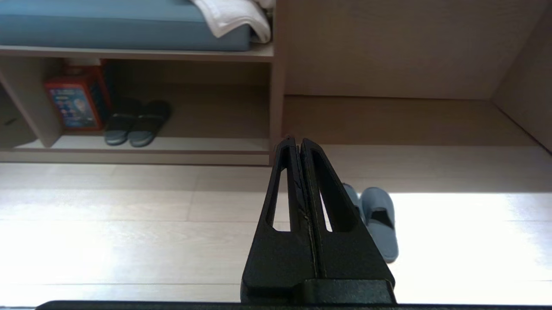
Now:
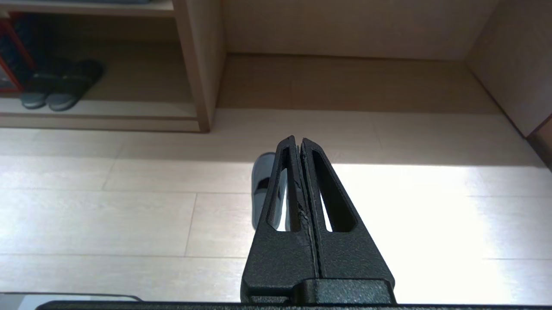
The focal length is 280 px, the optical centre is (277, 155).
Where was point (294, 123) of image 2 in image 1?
[353, 157]
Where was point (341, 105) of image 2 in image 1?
[391, 140]
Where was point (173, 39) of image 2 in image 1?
[230, 83]
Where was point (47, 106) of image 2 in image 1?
[128, 142]
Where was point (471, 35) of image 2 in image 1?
[496, 77]
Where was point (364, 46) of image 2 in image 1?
[401, 88]
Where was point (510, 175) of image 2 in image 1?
out of view
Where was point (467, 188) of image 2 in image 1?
[529, 213]
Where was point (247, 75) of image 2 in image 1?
[299, 114]
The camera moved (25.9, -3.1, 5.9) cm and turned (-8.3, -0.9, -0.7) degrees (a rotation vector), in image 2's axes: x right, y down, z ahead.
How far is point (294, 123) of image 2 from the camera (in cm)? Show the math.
Same point in image 1: (353, 157)
Lens distortion: small
Corrected for the turn = (353, 157) rotated by (8.3, 0.9, 0.7) degrees = (359, 117)
Parallax in x = 359 - 294 = 65 px
Pixels from centre = 359 - 277 = 82 px
Depth = (focal length × move right - pixels from centre × move ahead) / parallax = (280 × 25.9 - 82 × 5.9) / 65 = (7252 - 483.8) / 65 = 6768.2 / 65 = 104.1 cm
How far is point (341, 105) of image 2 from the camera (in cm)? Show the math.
Same point in image 1: (391, 140)
Lens distortion: small
Corrected for the turn = (391, 140) rotated by (8.3, 0.9, 0.7) degrees = (399, 100)
Parallax in x = 399 - 341 = 58 px
Pixels from centre = 399 - 277 = 122 px
Depth = (focal length × move right - pixels from centre × move ahead) / parallax = (280 × 25.9 - 122 × 5.9) / 58 = (7252 - 719.8) / 58 = 6532.2 / 58 = 112.6 cm
